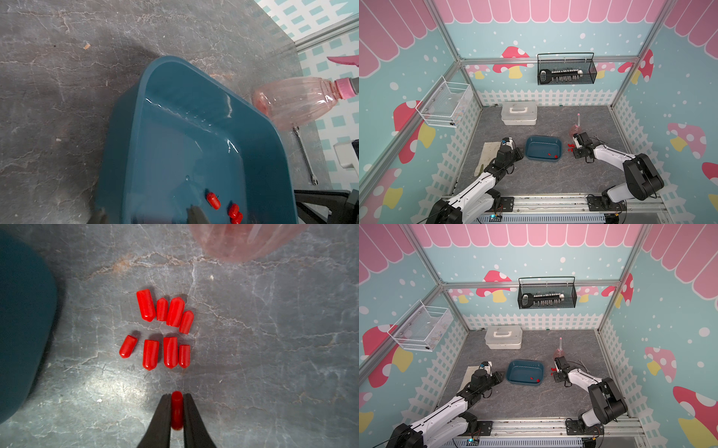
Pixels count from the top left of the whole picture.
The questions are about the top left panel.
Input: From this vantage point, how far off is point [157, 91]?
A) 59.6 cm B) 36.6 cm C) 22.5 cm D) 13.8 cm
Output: C)
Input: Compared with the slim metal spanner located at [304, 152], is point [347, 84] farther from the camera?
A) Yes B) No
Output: B)
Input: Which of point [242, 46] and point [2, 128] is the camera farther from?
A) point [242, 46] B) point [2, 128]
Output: A)
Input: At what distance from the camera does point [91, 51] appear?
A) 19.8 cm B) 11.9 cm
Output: A)
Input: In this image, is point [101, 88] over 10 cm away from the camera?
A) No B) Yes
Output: B)
